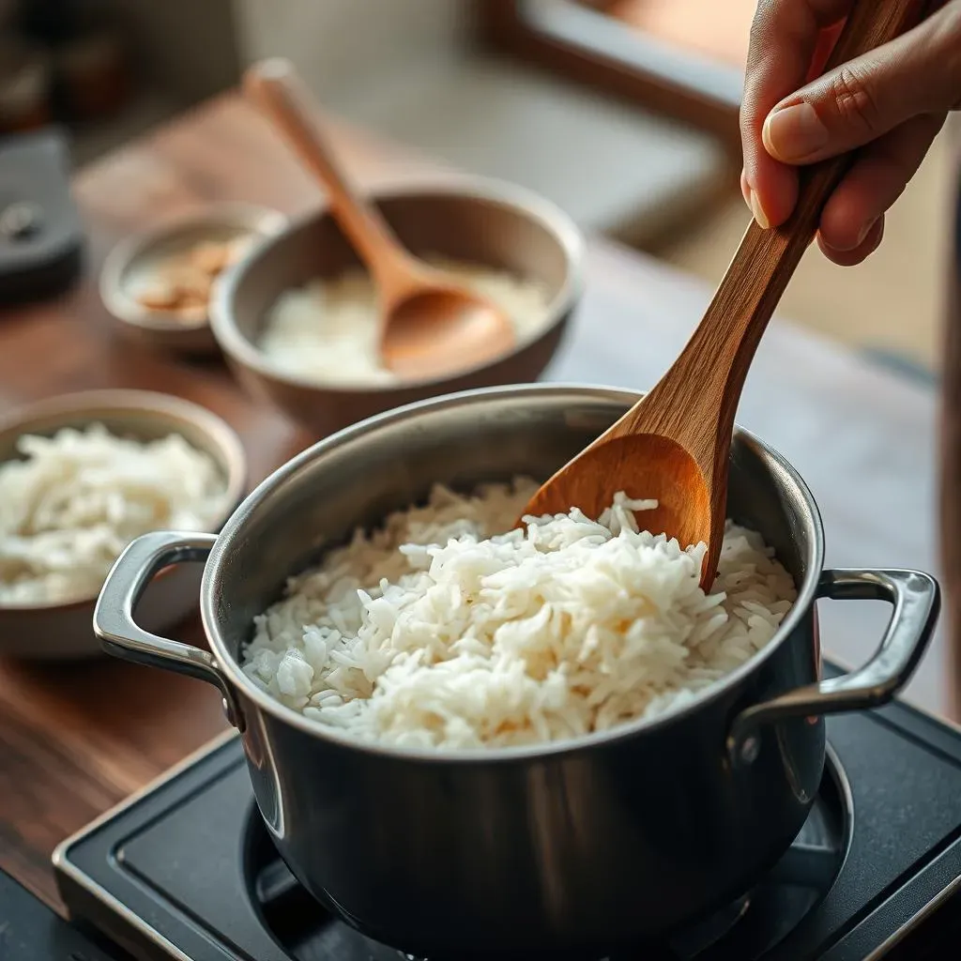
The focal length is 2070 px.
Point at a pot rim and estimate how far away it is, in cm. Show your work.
Position in the image: (526, 749)
Opposite edges: (200, 609), (819, 575)
Size in pixels = √((819 − 200)² + (609 − 575)²) = 620 px
Actual size ≈ 18.7 cm
Depth = focal length × actual size / size in pixels = 2070 × 18.7 / 620 = 62.4 cm
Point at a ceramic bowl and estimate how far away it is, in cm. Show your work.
Position in the image: (424, 233)
Opposite edges: (222, 348), (579, 238)
Size in pixels = √((579 − 222)² + (348 − 238)²) = 374 px
Actual size ≈ 18.2 cm
Depth = focal length × actual size / size in pixels = 2070 × 18.2 / 374 = 100.7 cm
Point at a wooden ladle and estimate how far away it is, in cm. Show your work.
Position in the image: (400, 278)
Opposite edges: (252, 68), (466, 364)
Size in pixels = √((466 − 252)² + (364 − 68)²) = 365 px
Actual size ≈ 17.4 cm
Depth = focal length × actual size / size in pixels = 2070 × 17.4 / 365 = 98.7 cm
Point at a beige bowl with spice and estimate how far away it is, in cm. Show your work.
Position in the image: (181, 274)
Opposite edges: (117, 327), (262, 206)
Size in pixels = √((262 − 117)² + (327 − 206)²) = 189 px
Actual size ≈ 9.8 cm
Depth = focal length × actual size / size in pixels = 2070 × 9.8 / 189 = 107.3 cm
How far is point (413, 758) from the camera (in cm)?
59.7
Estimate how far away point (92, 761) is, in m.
0.812
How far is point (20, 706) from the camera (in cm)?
84.4
